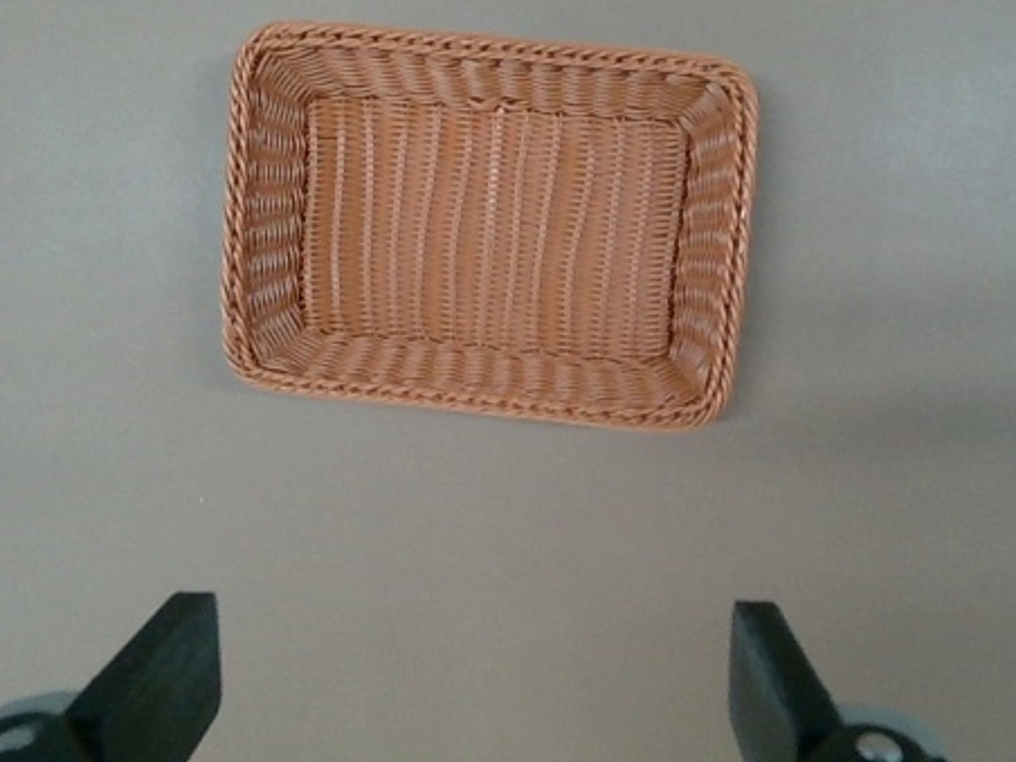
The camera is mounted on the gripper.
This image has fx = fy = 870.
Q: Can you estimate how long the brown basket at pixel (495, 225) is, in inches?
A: About 13.4 inches.
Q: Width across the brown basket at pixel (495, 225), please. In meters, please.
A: Roughly 0.242 meters.
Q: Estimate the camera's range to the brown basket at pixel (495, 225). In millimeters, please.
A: Roughly 626 millimeters.
